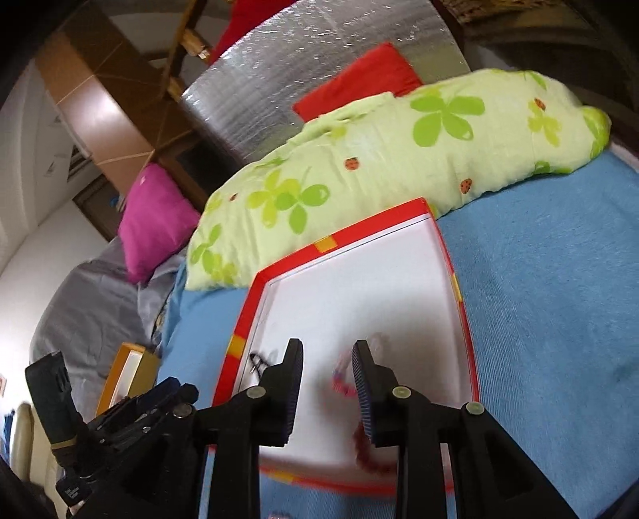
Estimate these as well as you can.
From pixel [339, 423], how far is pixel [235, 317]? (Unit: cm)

Around 28.3 cm

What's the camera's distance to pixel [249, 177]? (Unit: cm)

Around 44.6 cm

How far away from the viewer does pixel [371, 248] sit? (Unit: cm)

Around 28.4 cm

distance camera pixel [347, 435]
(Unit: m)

Around 0.164 m

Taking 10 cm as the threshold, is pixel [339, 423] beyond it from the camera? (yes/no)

Yes

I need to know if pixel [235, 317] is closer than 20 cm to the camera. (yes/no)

No

